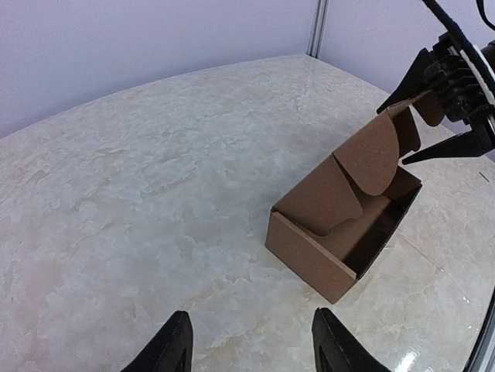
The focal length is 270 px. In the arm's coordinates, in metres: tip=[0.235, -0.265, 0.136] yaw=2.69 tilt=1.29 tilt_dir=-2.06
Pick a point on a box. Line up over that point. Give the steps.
Box: at (330, 226)
Going straight down, the gripper lands: below the picture
Offset right in the picture: about 0.076 m
Offset up in the picture: about 0.106 m
Picture right, in the arm's axes = (cos(yaw), sin(yaw)) = (cos(2.69), sin(2.69)) = (-0.900, 0.436)
Picture up, in the arm's axes = (-sin(yaw), cos(yaw)) = (-0.436, -0.900)
Move = offset right * picture right + offset up * picture up = 0.076 * (-0.900, 0.436) + 0.106 * (-0.436, -0.900) = (-0.115, -0.062) m
Goal = tip + move = (0.235, -0.265) + (-0.115, -0.062) = (0.120, -0.327) m
Length of the move = sqrt((-0.115)^2 + (-0.062)^2) = 0.131 m
Lined up already (within 0.02 m)? 0.131 >= 0.02, so no
